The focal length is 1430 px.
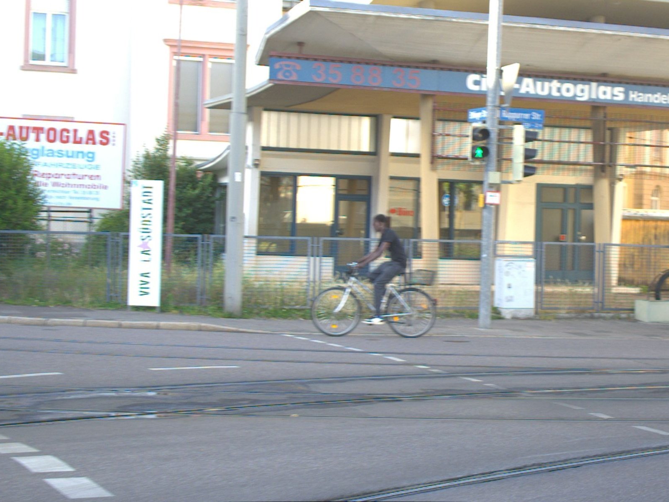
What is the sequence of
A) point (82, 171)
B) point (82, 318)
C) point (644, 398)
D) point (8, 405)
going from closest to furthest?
point (8, 405) → point (644, 398) → point (82, 318) → point (82, 171)

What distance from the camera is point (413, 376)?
14621 millimetres

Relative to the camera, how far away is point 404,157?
3588 cm

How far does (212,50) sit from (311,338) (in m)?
23.7

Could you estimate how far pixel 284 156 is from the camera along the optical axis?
115 ft

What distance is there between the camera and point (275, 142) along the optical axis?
3478 centimetres

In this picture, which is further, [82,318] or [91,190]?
[91,190]

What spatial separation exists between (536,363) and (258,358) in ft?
10.5

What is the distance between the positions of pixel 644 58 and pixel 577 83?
4.04 feet

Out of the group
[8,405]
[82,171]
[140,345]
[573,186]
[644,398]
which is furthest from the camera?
[573,186]

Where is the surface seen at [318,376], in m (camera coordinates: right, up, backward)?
(-0.16, -1.25, -14.32)

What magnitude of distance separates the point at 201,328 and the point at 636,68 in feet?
31.2

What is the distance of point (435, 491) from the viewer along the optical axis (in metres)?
8.49

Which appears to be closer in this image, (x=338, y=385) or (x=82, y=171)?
(x=338, y=385)

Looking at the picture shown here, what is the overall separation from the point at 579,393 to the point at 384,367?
2.48m

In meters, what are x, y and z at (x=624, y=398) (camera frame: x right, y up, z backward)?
(2.69, -1.35, -13.28)

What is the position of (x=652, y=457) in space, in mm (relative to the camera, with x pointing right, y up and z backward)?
(2209, -1422, -9967)

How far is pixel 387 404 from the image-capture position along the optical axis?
1231 cm

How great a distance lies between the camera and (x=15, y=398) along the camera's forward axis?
11.8 m

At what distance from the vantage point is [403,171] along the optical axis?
36.1 m

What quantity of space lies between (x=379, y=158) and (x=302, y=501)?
92.7ft

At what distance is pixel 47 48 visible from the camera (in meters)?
41.5

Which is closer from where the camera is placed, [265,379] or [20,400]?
[20,400]
